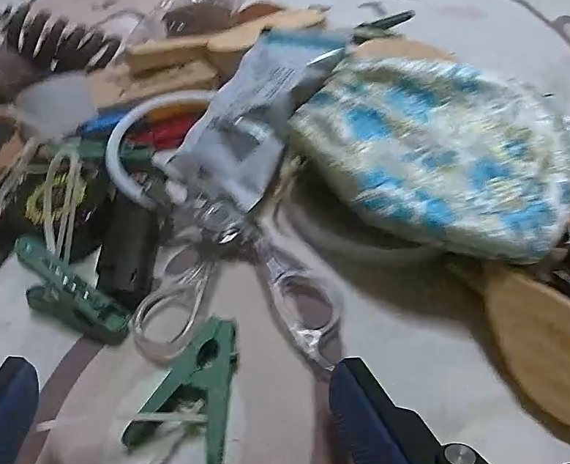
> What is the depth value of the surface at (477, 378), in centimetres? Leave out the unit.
13.5
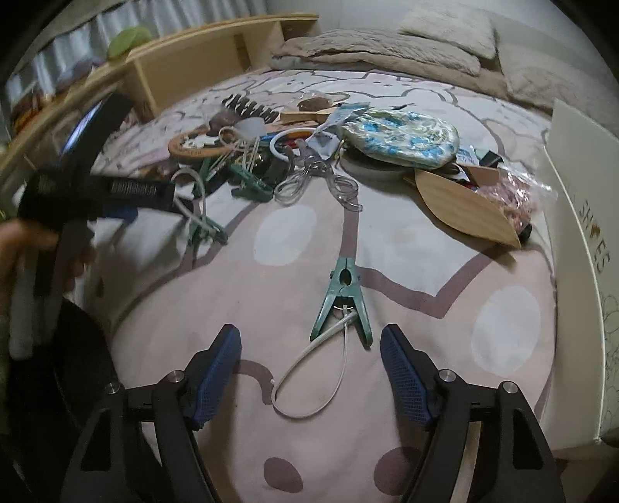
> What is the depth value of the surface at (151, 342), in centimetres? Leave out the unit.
13.3
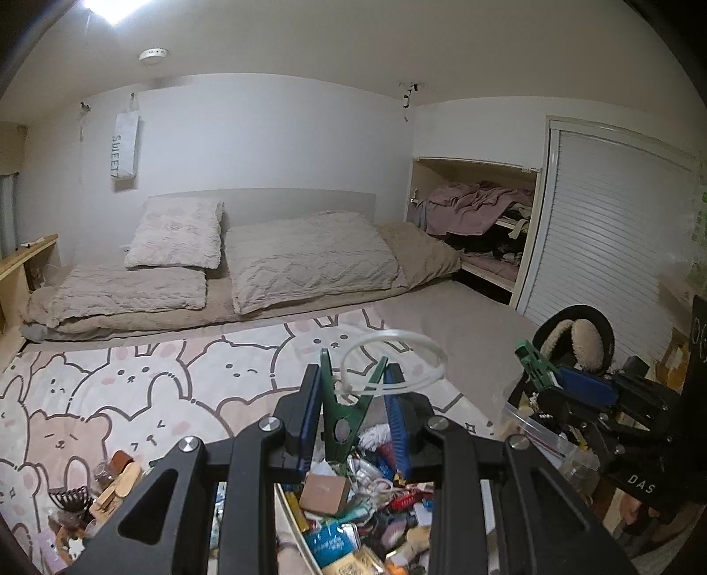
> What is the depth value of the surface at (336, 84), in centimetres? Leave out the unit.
104.6
